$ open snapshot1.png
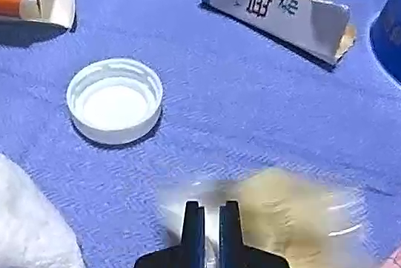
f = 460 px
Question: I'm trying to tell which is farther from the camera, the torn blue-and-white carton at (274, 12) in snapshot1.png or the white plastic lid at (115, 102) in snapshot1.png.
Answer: The torn blue-and-white carton.

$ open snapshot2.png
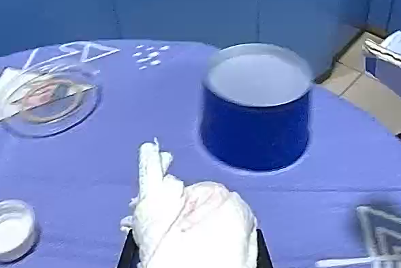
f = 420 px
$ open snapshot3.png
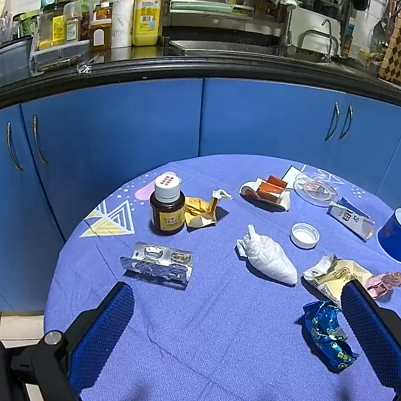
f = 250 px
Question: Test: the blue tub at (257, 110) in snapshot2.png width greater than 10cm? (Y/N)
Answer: N.

